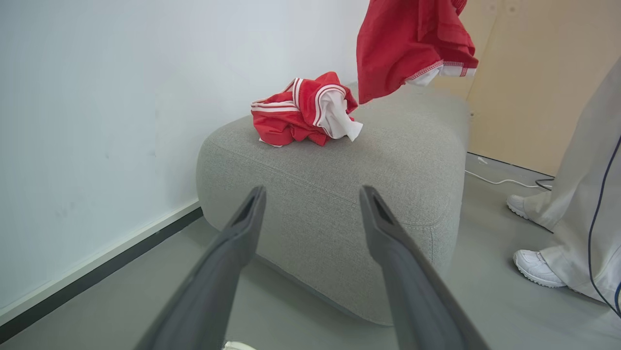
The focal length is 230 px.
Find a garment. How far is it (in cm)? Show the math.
Position in the image: (407, 43)
Opposite edges: (356, 52), (474, 46)
Size in the image = sqrt((474 - 356)^2 + (52 - 46)^2) = 118 px
Real size ≈ 15.4 cm
Distance = focal length * real size / size in the image = 230 * 15.4 / 118 = 30.0 cm
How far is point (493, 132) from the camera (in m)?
1.276
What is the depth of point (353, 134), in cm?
43.2
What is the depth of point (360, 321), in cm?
53.3
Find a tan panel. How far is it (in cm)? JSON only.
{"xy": [538, 82], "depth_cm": 107.8}
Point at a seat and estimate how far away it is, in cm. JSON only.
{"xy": [340, 194], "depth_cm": 39.3}
